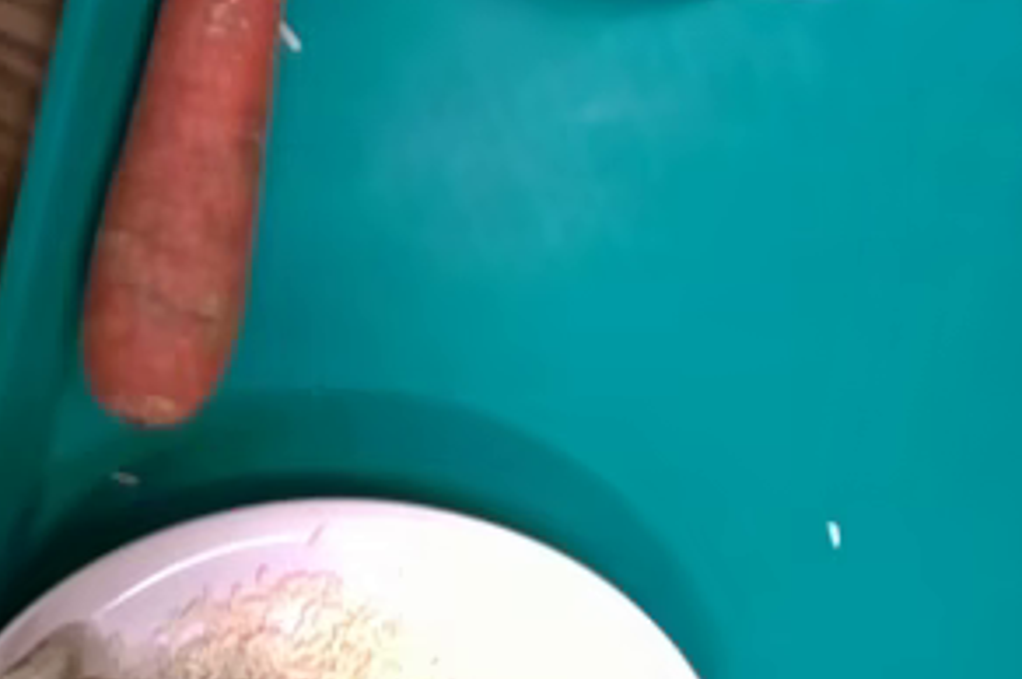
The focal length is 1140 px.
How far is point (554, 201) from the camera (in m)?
0.228
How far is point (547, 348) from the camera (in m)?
0.237
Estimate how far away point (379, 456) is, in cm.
24.2
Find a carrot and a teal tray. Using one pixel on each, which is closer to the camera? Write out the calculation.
Carrot: pixel (169, 285), depth ≈ 20.1 cm
Teal tray: pixel (750, 267), depth ≈ 23.5 cm
Depths: 20.1 < 23.5
Closer: carrot
